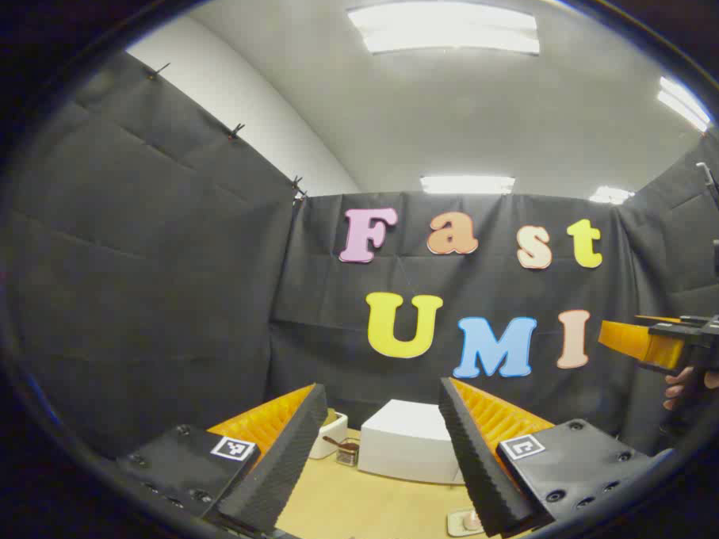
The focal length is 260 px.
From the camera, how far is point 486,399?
102 millimetres

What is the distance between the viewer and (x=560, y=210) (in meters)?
1.063

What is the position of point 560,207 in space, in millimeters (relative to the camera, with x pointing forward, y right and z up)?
(1066, 1137, 414)

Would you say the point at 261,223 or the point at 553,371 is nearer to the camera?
the point at 553,371

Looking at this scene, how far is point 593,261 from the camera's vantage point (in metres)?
0.912

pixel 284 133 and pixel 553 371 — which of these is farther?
pixel 284 133

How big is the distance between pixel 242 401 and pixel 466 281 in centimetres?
125.7

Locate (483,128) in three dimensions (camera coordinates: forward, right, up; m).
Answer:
(2.028, 1.253, 1.702)

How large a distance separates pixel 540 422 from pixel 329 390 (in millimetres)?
1199

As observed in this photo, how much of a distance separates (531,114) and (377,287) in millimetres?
2479

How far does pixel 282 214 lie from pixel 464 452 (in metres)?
1.441

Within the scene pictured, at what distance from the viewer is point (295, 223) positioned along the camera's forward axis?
145.0 cm

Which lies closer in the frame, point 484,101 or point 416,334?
point 416,334

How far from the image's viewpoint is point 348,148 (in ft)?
8.963

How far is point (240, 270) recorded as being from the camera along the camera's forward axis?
3.563 feet

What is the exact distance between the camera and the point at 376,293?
1211 millimetres

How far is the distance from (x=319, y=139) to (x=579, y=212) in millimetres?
2653

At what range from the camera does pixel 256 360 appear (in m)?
1.085

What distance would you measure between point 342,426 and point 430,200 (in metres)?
1.309

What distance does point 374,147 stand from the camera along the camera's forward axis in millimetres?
2670

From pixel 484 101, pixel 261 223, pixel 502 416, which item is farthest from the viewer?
pixel 484 101

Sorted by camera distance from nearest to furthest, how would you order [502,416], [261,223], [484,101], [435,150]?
[502,416] → [261,223] → [484,101] → [435,150]

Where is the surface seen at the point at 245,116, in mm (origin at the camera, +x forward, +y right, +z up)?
(1562, -974, 1421)
